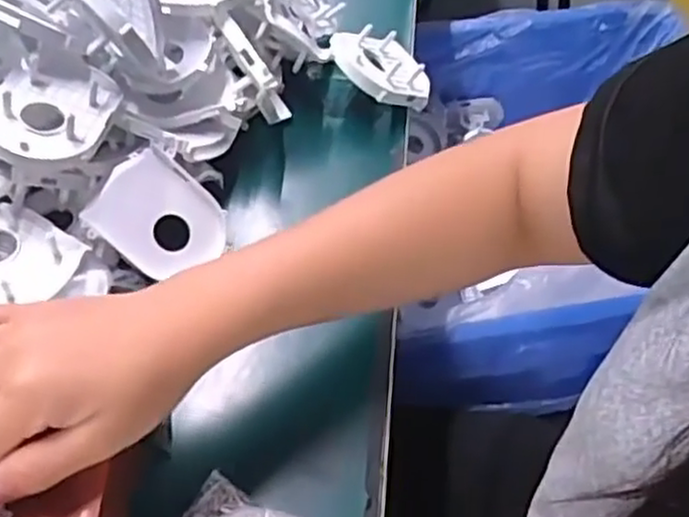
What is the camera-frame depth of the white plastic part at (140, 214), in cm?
45.5
